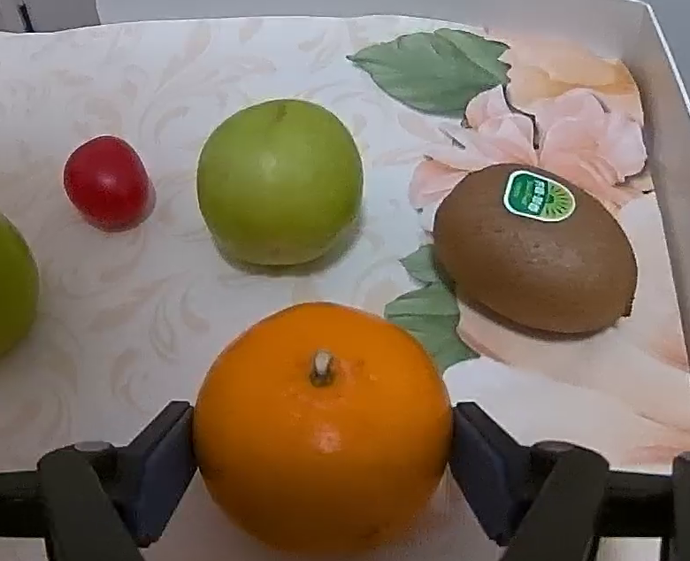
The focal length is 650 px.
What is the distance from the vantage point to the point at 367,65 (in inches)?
11.09

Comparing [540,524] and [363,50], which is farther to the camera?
[363,50]

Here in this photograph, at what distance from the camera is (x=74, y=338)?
200mm

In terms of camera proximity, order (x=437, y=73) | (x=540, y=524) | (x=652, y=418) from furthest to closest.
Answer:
(x=437, y=73), (x=652, y=418), (x=540, y=524)

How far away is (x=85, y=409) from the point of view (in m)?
0.184

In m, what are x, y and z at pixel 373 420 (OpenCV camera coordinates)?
(0.005, 0.026, 0.119)

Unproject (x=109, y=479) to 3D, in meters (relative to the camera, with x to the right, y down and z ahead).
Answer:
(-0.038, 0.032, 0.098)

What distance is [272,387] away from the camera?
0.398ft

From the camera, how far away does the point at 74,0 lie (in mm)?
1261

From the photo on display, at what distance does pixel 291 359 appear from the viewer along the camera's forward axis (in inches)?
4.94

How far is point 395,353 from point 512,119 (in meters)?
0.166

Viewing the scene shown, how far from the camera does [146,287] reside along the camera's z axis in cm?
21.2

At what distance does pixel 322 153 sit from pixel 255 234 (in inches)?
1.23

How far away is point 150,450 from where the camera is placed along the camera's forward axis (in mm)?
109

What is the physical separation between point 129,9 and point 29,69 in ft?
0.200

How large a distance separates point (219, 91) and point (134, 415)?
0.157 metres

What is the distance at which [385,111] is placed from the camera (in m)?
0.268

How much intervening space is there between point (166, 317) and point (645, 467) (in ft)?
0.496

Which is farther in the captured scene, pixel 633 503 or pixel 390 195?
pixel 390 195

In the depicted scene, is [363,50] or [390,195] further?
[363,50]

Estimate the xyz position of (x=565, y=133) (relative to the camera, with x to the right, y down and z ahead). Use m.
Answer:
(0.091, -0.060, 0.254)

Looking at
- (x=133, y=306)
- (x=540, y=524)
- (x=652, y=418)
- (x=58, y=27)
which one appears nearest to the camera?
(x=540, y=524)

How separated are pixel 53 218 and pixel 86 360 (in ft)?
0.230
